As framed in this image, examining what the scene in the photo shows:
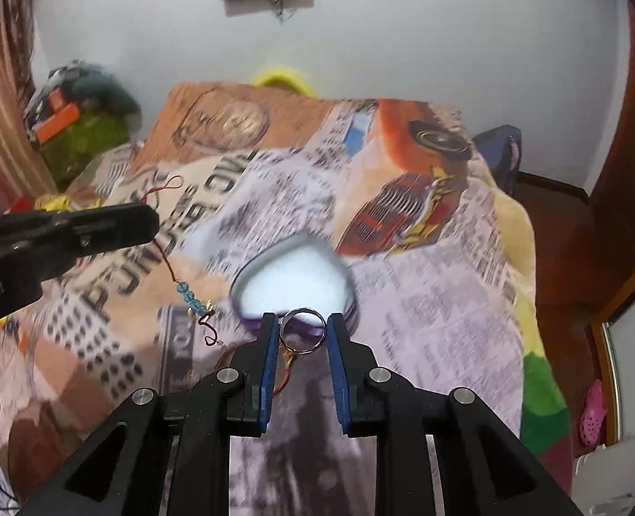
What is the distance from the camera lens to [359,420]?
6.5 cm

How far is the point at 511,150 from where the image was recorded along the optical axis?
97.5 centimetres

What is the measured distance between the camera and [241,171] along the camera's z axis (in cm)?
33.7

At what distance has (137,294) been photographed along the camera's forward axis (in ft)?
0.727

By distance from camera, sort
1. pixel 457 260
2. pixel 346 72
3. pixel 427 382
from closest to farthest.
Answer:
pixel 427 382, pixel 457 260, pixel 346 72

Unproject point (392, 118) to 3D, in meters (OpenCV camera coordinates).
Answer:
(0.174, -0.313, 0.555)

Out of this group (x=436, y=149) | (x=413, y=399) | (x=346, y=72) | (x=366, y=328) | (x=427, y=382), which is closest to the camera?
(x=413, y=399)

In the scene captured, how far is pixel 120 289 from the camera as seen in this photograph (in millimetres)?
214

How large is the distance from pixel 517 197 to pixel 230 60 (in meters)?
1.712

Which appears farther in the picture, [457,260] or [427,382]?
[457,260]

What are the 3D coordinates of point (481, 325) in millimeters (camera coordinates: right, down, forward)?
(143, 58, 206)

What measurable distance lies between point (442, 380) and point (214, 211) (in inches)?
11.28

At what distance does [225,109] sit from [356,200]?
40.1 cm

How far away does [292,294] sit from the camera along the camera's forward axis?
0.734ft

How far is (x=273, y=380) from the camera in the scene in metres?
0.081

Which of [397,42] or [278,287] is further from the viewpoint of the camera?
[397,42]

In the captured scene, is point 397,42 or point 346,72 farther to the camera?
point 346,72

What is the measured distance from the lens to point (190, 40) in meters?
0.966

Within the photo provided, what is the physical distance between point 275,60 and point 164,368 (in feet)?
4.454

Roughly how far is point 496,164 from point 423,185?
0.987 m

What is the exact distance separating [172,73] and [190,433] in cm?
165.8

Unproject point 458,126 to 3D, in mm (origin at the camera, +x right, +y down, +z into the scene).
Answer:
(330, -298, 527)

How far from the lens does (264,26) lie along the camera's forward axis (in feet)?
3.054
